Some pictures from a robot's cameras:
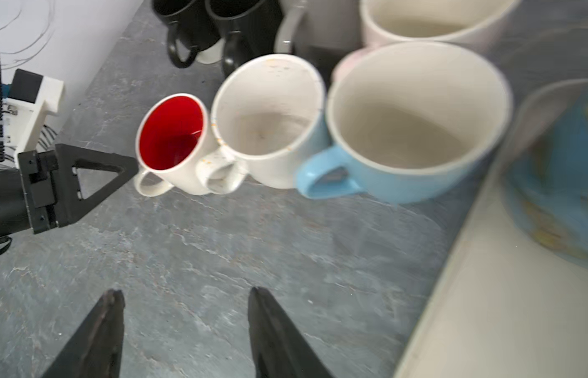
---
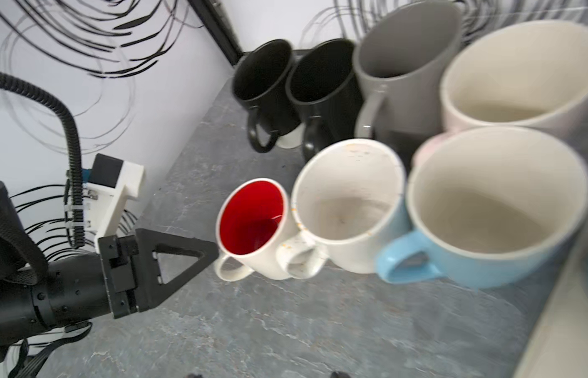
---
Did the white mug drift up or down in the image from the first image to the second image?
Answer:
down
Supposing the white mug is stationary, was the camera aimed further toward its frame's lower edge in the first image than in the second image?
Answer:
yes
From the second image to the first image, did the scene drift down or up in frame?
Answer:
up
